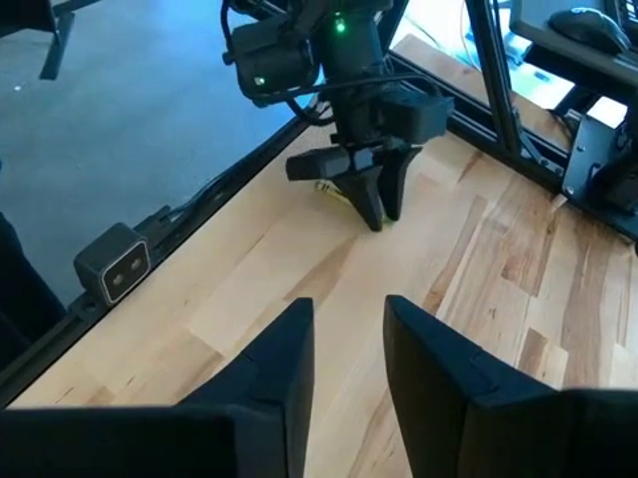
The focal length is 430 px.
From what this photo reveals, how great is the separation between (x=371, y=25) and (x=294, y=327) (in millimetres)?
369

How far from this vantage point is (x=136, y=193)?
142.4 centimetres

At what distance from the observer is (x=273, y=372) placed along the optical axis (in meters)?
0.066

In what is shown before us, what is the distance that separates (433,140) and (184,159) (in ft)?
3.901

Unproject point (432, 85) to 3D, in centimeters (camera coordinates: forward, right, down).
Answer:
(61.5, 16.1, -21.8)

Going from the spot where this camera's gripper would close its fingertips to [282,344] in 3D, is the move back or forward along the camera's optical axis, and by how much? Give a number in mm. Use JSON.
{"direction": "back", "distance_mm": 32}

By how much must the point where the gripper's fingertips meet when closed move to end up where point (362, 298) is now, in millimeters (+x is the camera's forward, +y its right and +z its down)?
(293, 33, 36)

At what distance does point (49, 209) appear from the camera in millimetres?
1308

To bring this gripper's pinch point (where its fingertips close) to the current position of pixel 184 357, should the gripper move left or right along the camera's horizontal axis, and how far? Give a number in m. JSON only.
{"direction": "left", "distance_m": 0.111}

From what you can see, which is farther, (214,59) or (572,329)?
(214,59)

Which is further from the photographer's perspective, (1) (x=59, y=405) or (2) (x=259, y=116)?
(2) (x=259, y=116)

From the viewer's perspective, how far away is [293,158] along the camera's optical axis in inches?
16.23

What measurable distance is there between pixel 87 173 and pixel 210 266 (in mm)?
1269

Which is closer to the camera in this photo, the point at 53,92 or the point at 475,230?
the point at 475,230

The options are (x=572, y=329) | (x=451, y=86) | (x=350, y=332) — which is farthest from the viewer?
(x=451, y=86)

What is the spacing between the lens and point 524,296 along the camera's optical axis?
45.7 cm

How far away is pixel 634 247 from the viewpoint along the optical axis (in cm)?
55.0

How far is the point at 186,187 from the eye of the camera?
1.488 metres

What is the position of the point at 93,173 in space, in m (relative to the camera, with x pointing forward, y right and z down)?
(1.426, -0.762, -0.223)

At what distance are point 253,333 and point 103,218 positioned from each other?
3.859 ft

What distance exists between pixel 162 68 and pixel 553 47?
1585 mm

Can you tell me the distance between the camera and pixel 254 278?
383 millimetres

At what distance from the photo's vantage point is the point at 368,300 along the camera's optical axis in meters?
0.402

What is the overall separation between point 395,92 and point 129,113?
149.0 cm

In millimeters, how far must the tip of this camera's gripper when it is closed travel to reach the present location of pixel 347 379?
263

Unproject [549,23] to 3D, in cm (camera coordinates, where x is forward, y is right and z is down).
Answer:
(71.6, 38.0, -35.6)

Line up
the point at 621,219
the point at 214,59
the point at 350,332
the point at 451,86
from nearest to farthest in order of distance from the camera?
the point at 350,332
the point at 621,219
the point at 451,86
the point at 214,59
